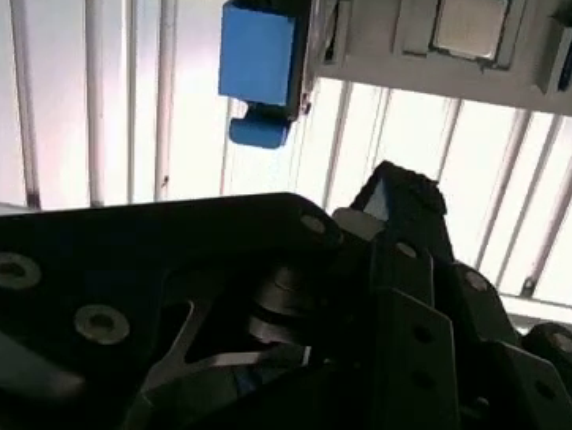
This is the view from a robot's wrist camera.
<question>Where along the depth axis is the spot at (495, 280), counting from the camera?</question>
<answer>392mm.</answer>
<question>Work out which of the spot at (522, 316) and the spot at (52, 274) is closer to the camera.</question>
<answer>The spot at (52, 274).</answer>
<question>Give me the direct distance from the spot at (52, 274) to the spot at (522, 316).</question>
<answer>377mm.</answer>
